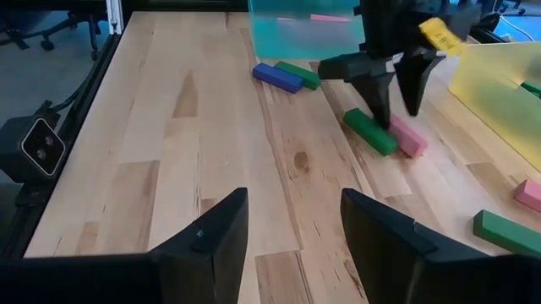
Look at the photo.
In the camera view, which side of the pink block near 412,143, right or left, faces away from the gripper?
=> right
Suppose a robot labels objects in order along a horizontal pass, and the blue block near 269,74 gets a later label than the pink block near 412,143. Did it start at the left or right?
=> right
Is this statement false or true: the blue block near 269,74 is not to the right of the green block near 363,125?
=> true
Would you need to add to the green block near 363,125's x-coordinate to reach the centre's x?
=> no
